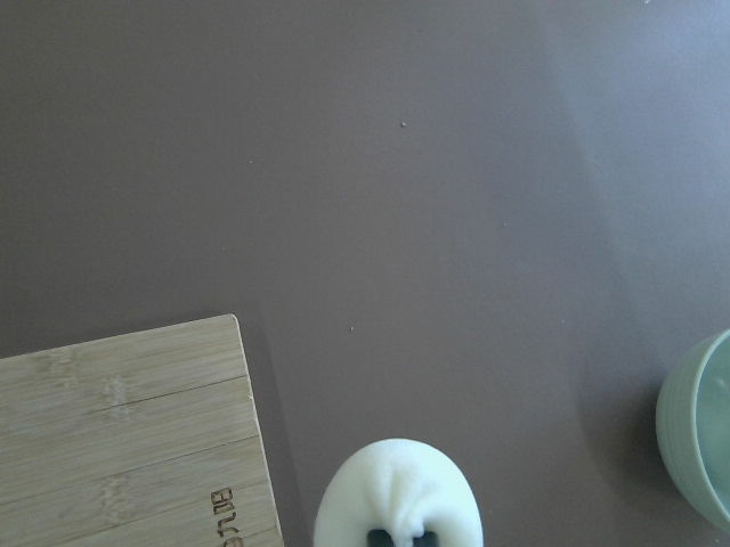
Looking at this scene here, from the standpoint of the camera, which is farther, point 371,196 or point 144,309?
point 371,196

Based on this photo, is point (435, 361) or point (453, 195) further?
point (453, 195)

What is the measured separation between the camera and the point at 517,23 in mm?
410

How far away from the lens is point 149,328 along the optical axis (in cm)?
28.4

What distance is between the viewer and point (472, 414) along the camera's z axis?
0.324 m

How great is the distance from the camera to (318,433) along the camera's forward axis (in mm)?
295

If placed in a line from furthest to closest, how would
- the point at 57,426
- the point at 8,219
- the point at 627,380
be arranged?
the point at 627,380
the point at 8,219
the point at 57,426

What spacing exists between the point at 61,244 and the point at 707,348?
374mm

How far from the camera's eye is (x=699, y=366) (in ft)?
1.021

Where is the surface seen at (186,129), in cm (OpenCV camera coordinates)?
(-10.6, -8.8, 31.5)

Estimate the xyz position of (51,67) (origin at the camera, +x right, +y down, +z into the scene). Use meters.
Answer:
(-0.179, -0.119, 0.301)

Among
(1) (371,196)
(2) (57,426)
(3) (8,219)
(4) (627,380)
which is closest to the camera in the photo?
(2) (57,426)

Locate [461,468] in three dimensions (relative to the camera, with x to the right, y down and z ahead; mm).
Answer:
(57, 114, 314)

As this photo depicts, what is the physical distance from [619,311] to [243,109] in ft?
0.946

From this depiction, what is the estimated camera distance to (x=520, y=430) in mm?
331

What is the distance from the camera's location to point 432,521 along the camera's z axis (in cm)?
14.3

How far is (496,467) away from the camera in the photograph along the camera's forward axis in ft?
1.052

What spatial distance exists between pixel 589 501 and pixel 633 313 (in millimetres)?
133

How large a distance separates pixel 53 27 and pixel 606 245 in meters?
0.383

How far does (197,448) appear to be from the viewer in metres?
0.262

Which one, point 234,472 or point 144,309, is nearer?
point 234,472

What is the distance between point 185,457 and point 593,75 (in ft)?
1.309

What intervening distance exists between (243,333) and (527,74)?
284 mm
